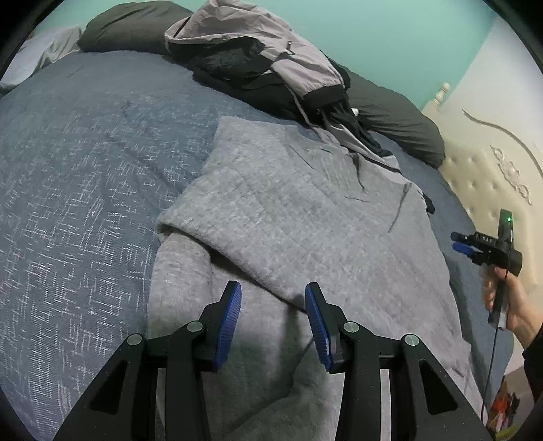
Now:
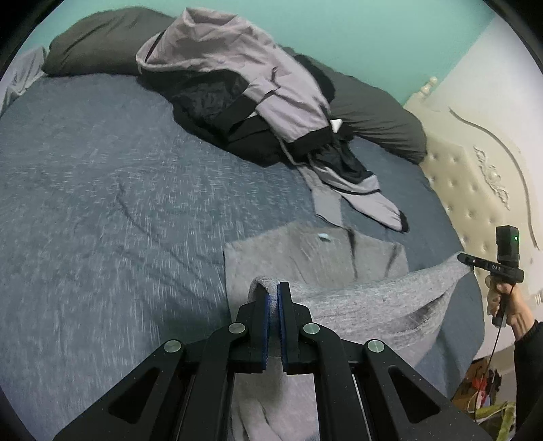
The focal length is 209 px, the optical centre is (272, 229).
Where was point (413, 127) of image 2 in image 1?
[430, 128]
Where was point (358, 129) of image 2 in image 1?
[376, 123]
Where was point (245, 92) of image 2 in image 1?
[261, 53]
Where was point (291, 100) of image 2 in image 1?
[304, 63]
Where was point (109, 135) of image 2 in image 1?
[130, 79]
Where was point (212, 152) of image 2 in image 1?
[225, 98]
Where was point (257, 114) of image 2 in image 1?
[272, 71]
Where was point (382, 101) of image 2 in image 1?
[398, 101]
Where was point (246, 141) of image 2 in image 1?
[259, 91]
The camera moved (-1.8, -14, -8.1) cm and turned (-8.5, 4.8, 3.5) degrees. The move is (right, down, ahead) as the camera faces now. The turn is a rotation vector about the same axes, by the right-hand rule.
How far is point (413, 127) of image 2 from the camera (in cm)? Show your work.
Match in image 1: (430, 128)
Lens distortion: too large to triangulate
Depth ≈ 78.6 cm
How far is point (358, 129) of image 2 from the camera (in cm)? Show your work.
Match in image 1: (376, 123)
Lens distortion: too large to triangulate
Depth ≈ 73.1 cm
